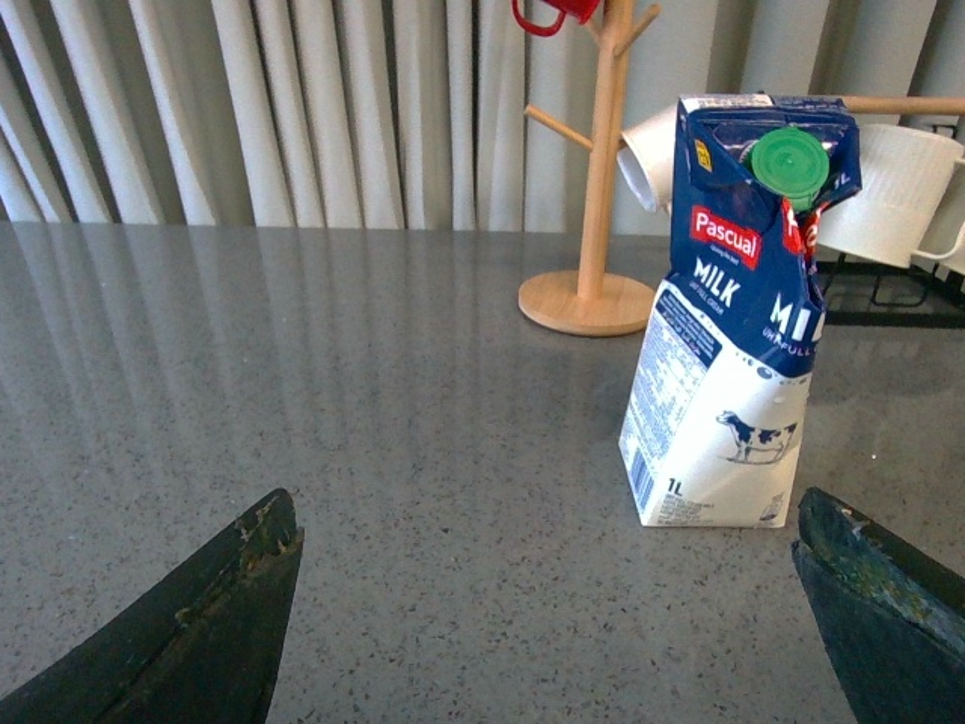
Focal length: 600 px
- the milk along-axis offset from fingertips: 0.152 m.
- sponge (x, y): Sponge not visible.
